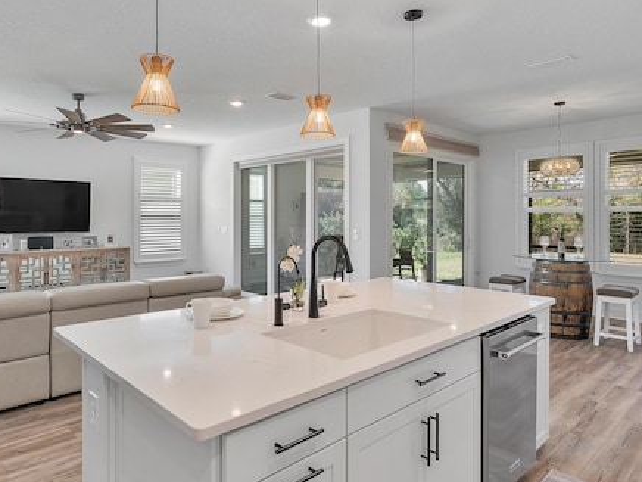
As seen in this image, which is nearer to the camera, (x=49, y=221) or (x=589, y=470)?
(x=589, y=470)

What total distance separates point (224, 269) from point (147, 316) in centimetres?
514

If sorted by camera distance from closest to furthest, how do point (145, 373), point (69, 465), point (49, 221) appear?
1. point (145, 373)
2. point (69, 465)
3. point (49, 221)

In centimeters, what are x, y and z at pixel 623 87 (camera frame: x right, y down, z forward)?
(283, -146, 470)

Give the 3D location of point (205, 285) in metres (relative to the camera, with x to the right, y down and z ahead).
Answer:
(-1.00, 0.38, 3.82)

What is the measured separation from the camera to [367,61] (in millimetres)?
3619

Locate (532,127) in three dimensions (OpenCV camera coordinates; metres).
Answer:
(2.82, -1.55, 6.59)

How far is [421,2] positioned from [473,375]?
2.02m

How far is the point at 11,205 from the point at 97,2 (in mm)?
4247

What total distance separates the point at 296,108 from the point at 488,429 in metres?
3.89

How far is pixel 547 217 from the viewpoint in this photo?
22.0 feet

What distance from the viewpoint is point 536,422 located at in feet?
8.70

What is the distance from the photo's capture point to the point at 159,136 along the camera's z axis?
652cm

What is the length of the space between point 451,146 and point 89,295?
16.7ft

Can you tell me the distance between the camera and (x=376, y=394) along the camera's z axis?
1520 mm

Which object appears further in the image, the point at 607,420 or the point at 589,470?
the point at 607,420

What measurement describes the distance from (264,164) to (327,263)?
68.3 inches

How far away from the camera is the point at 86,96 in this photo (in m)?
4.30

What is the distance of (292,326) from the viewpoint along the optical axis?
6.45 feet

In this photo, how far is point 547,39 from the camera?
10.9 feet

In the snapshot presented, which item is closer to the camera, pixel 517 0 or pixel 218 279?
pixel 517 0

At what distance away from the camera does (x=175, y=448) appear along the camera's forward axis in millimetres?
1186

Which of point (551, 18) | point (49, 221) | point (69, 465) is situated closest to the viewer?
point (69, 465)
